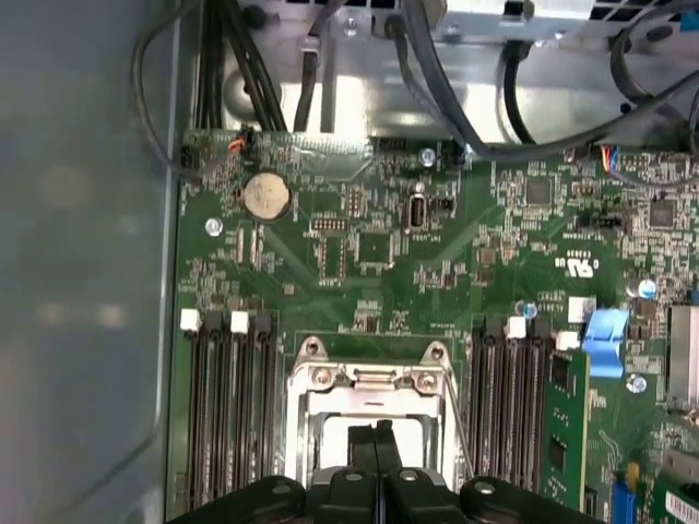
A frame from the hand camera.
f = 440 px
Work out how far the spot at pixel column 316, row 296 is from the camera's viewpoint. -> 19cm
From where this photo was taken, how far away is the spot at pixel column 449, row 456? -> 19cm
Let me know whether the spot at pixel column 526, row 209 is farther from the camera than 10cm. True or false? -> true
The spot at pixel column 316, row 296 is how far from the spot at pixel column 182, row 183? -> 8cm
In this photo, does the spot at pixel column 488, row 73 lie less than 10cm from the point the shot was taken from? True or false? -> false
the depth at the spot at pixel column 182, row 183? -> 19cm
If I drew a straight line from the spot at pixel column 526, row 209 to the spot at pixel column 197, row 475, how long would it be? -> 19cm
